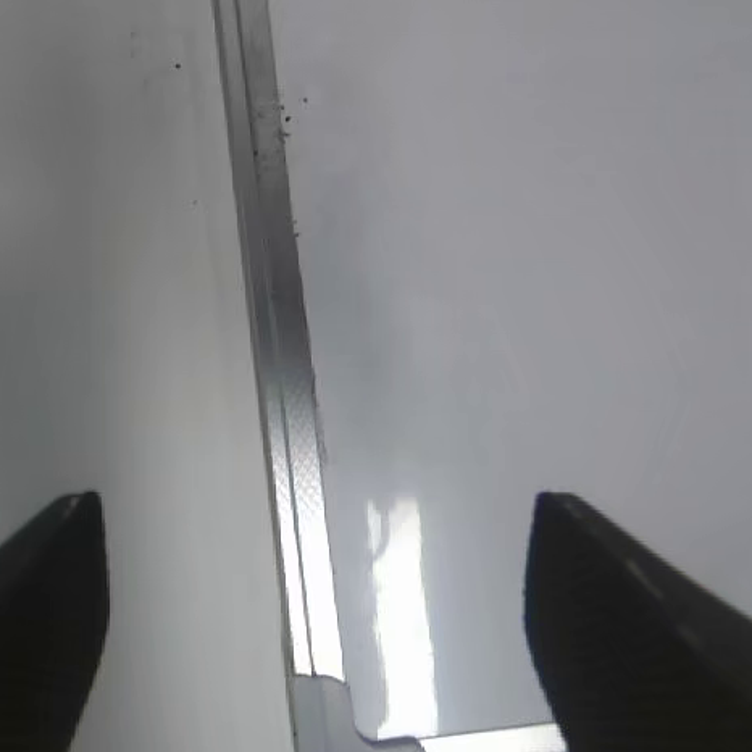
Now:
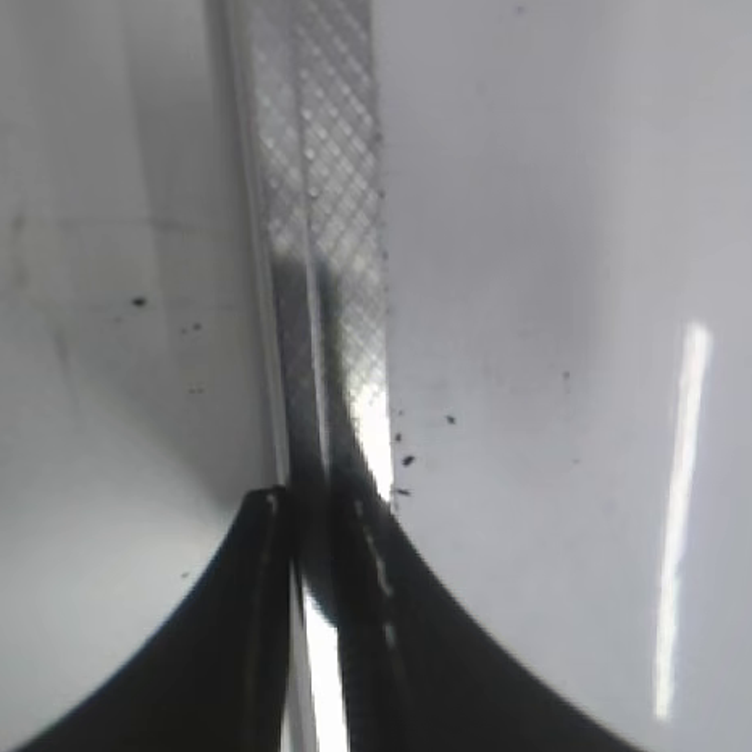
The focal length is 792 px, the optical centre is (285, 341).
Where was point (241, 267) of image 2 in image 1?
[210, 45]
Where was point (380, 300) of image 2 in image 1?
[267, 52]
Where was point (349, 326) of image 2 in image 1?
[252, 58]
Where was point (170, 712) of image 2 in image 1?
on the gripper
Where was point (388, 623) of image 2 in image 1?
on the gripper
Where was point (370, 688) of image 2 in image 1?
on the gripper
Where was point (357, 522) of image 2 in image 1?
on the gripper
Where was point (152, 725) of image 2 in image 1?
on the gripper
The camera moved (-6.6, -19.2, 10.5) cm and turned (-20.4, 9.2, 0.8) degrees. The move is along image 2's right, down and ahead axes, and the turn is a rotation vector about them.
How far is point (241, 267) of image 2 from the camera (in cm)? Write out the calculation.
In image 1: (210, 45)
Lens distortion: small
With the camera's turn undone = (210, 45) rotated by (20.4, -9.2, -0.8) degrees = (34, -362)
Disparity in y = -362 - 267 = -629 px
Pixels from centre = -362 - 341 = -703 px
Depth = (focal length · move down - pixels from centre · move ahead) / disparity = (792 · (-19.2) - (-703) · 10.5) / (-629) = (-15206.4 - (-7381.5)) / (-629) = -7824.9 / (-629) = 12.4 cm
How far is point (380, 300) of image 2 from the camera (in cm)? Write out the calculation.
In image 1: (267, 52)
Lens distortion: small
With the camera's turn undone = (267, 52) rotated by (20.4, -9.2, -0.8) degrees = (109, -344)
Disparity in y = -344 - 300 = -644 px
Pixels from centre = -344 - 341 = -685 px
Depth = (focal length · move down - pixels from centre · move ahead) / disparity = (792 · (-19.2) - (-685) · 10.5) / (-644) = (-15206.4 - (-7192.5)) / (-644) = -8013.9 / (-644) = 12.4 cm
